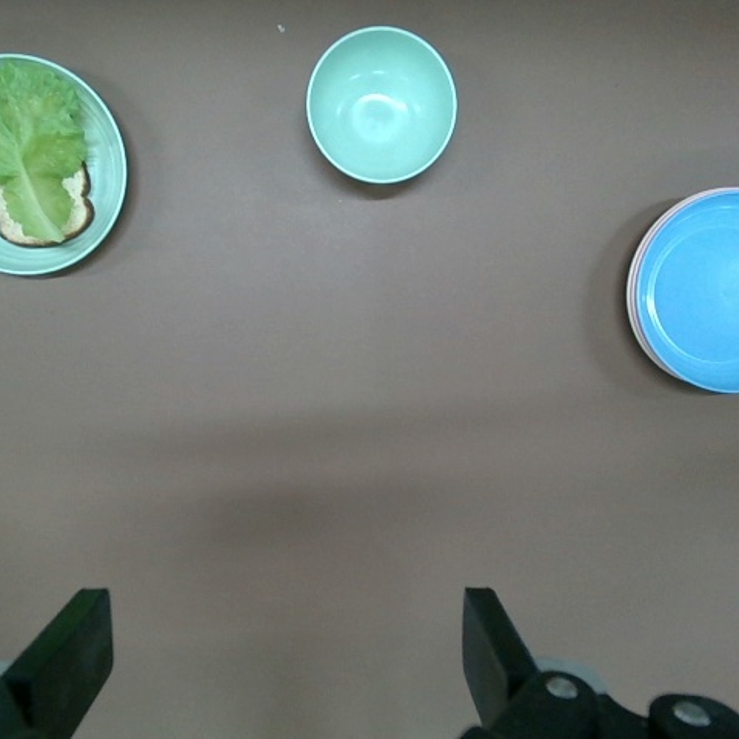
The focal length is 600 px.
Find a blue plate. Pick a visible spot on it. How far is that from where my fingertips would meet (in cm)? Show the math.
Where the fingertips would meet: pixel (289, 601), depth ≈ 16.4 cm
Blue plate: pixel (732, 290), depth ≈ 60.3 cm
Ahead = object depth - fingertip depth = 60.3 - 16.4 = 43.9 cm
Right of the fingertips ≈ 42.4 cm
Down from the fingertips ≈ -15.0 cm
Distance = √(ahead² + right² + down²) = √(43.9² + 42.4² + (-15.0)²) = 62.8 cm
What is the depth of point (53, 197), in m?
0.554
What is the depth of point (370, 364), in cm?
61.3
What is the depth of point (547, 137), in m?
0.588
